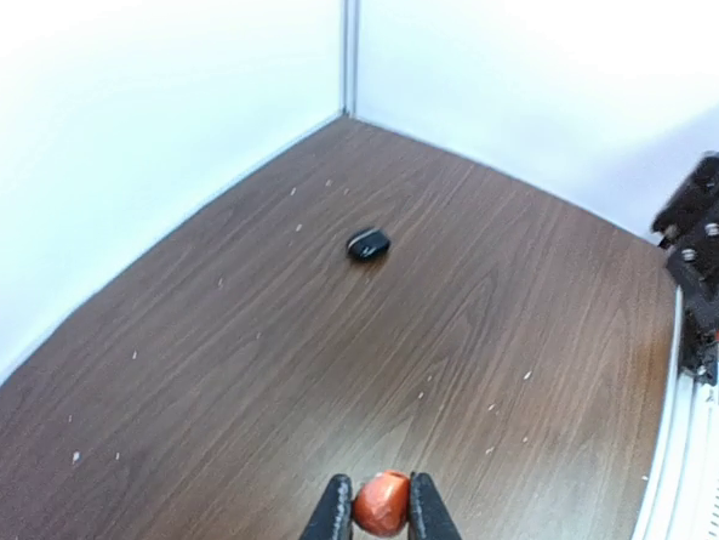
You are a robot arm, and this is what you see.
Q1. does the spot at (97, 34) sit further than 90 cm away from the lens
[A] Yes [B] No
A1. B

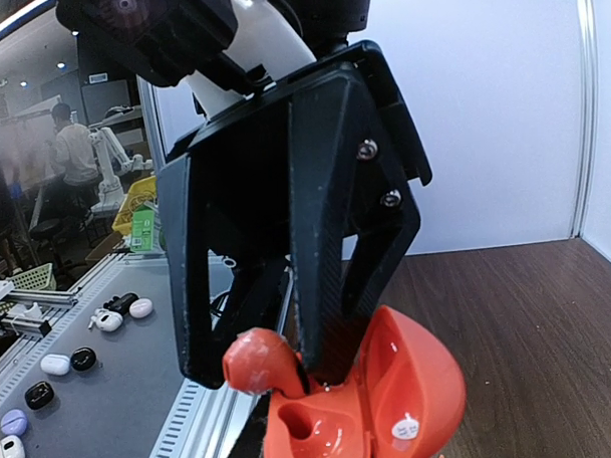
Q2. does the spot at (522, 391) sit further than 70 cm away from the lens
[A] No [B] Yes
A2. A

